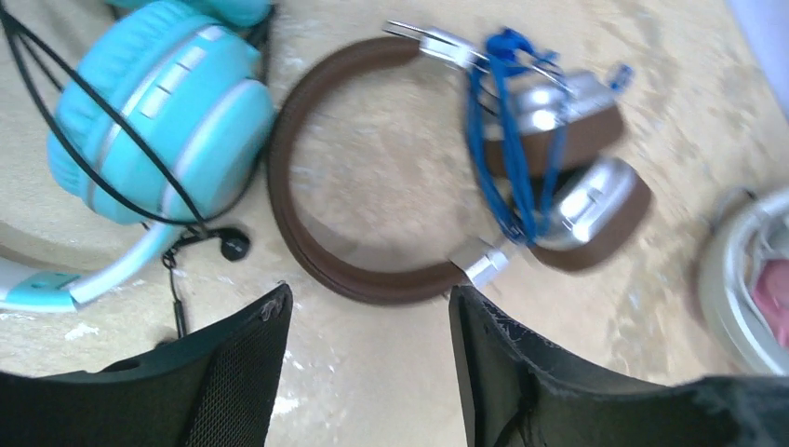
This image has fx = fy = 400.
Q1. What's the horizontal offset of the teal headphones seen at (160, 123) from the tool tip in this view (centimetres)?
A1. Just about 7.2 cm left.

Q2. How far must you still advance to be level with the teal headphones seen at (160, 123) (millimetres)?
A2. That'd be 32 mm.

